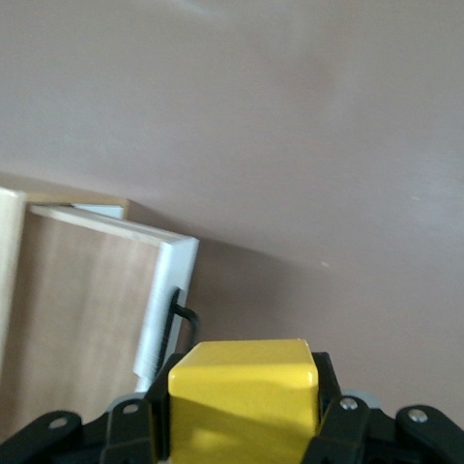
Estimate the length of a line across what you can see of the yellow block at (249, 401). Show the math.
Actual span ≈ 5.0 cm
Edges: (170, 401), (317, 401)
Apparent span = 317 − 170 = 147 px
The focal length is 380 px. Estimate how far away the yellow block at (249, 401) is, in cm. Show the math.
Depth = focal length × actual span ÷ apparent span = 380 × 5.0 ÷ 147 = 12.9 cm
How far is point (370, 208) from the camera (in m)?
0.51
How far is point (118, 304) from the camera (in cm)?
44.3
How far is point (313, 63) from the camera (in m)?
0.51
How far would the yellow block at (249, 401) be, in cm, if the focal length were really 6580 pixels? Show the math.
Depth = focal length × actual span ÷ apparent span = 6580 × 5.0 ÷ 147 = 223.8 cm
